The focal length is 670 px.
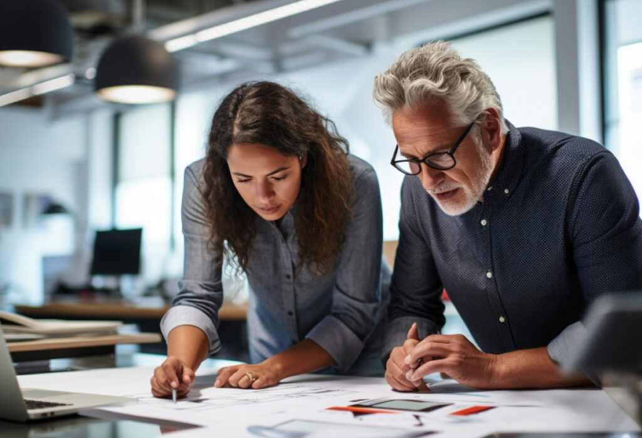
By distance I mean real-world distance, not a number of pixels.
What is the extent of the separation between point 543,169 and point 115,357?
129cm

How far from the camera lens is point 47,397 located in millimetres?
1155

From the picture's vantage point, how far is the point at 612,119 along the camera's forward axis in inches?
203

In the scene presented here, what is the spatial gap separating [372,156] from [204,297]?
525 cm

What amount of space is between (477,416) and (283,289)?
80 centimetres

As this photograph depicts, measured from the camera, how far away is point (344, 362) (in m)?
1.59

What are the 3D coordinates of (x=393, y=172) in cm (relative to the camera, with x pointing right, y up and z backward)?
(71, 45, -661)

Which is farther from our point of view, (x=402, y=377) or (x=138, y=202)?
(x=138, y=202)

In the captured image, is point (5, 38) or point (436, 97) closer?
point (436, 97)

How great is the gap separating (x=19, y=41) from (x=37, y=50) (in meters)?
0.08

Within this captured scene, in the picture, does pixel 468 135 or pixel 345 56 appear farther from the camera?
pixel 345 56

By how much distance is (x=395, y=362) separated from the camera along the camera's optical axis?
1327 mm

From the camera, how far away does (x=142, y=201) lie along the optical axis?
922 centimetres

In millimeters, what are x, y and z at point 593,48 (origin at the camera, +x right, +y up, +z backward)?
(2088, 1305, -5137)

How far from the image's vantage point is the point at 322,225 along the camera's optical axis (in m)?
1.60

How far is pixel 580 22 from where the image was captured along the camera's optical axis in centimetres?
500

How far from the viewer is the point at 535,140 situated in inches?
58.3

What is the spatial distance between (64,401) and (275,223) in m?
0.72

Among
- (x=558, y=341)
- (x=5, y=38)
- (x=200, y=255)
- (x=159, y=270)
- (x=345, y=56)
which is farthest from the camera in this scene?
(x=159, y=270)

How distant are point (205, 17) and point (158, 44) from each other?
1.40 m

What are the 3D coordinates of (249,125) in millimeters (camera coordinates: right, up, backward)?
(-159, 206, -1481)

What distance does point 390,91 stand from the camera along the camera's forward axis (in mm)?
1385

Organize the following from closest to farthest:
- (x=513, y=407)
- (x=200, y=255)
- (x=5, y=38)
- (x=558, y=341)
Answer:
(x=513, y=407) < (x=558, y=341) < (x=200, y=255) < (x=5, y=38)
